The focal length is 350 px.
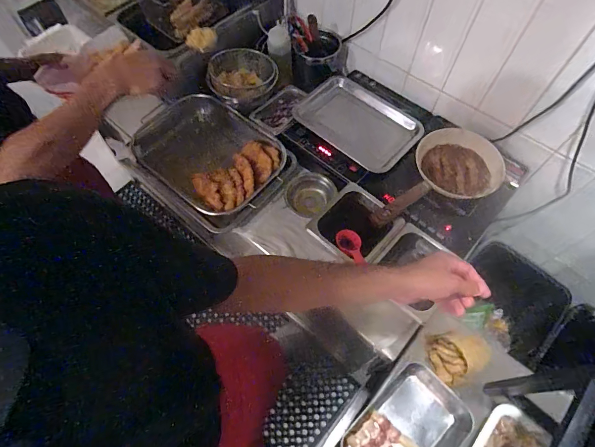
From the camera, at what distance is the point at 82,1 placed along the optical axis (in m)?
1.190

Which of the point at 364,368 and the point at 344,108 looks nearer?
the point at 364,368

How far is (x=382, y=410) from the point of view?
0.681m

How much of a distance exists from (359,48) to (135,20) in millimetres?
666

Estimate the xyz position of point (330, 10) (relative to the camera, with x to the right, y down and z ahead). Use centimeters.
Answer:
(9.4, -61.1, 101.0)

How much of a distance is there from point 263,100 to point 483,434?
93.1 centimetres

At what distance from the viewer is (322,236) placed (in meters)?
0.833

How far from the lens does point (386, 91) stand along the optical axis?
1.020m

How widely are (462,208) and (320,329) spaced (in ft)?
1.420

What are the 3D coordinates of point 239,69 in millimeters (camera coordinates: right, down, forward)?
(-176, -468, 1072)

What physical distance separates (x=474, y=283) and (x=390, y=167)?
0.434 m

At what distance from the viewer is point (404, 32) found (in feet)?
2.940

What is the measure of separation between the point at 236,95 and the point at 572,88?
795mm

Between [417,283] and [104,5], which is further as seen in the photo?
[104,5]

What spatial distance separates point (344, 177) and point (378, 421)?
543mm

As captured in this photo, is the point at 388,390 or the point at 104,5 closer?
the point at 388,390

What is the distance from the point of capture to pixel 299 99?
1.015 metres

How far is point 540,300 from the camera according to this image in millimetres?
1111

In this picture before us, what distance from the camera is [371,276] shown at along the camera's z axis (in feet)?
1.651

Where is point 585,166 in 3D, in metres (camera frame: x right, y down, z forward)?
(0.673, -0.133, 0.822)

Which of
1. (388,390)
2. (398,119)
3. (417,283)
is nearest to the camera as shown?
(417,283)

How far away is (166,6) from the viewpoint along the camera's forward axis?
3.339 feet

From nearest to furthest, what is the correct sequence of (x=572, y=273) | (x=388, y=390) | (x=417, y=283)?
1. (x=417, y=283)
2. (x=388, y=390)
3. (x=572, y=273)
